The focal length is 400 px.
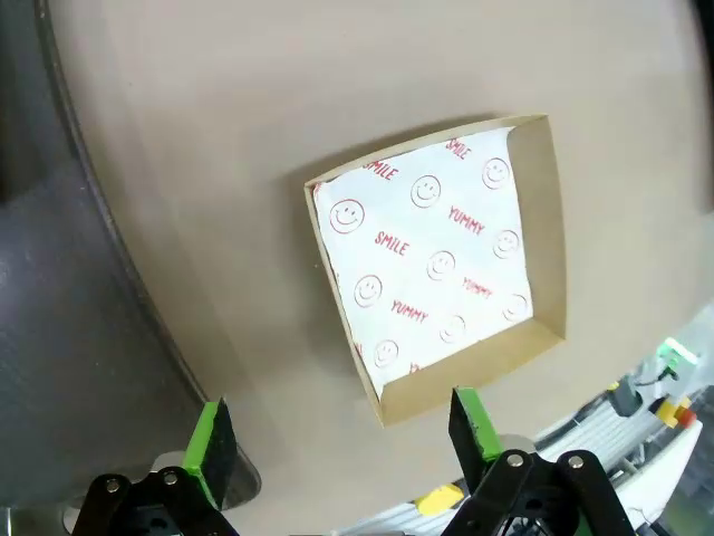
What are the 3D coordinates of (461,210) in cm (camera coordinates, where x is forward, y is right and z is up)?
(21.1, 6.0, 3.6)

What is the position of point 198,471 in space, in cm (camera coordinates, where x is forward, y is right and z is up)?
(9.2, -4.0, -5.1)

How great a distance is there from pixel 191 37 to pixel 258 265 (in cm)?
11.9

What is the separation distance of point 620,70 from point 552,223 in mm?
150

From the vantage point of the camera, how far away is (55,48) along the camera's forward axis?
0.445 feet

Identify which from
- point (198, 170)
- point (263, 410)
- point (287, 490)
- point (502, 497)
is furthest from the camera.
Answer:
point (287, 490)

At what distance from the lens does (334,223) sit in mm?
189

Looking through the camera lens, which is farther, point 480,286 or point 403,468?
point 403,468

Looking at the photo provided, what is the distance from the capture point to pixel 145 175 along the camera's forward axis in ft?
0.570

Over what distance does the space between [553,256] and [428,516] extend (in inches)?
19.07

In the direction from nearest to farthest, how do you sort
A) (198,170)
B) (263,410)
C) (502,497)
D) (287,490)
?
(502,497) → (198,170) → (263,410) → (287,490)

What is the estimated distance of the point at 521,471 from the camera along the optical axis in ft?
0.277

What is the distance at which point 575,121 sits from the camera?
228mm

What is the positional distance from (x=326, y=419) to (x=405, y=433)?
0.205 ft

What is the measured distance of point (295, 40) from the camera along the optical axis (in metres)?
0.172

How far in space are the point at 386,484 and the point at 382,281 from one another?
174mm

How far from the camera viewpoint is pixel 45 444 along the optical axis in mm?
198

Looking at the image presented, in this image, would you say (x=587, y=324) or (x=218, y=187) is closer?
(x=218, y=187)

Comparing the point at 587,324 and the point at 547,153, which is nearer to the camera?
the point at 547,153

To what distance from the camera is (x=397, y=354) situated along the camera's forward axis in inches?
9.20

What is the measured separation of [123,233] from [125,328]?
0.163 ft

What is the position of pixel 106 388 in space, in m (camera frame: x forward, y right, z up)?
(0.197, -0.139, -0.064)

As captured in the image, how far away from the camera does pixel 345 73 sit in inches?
7.22
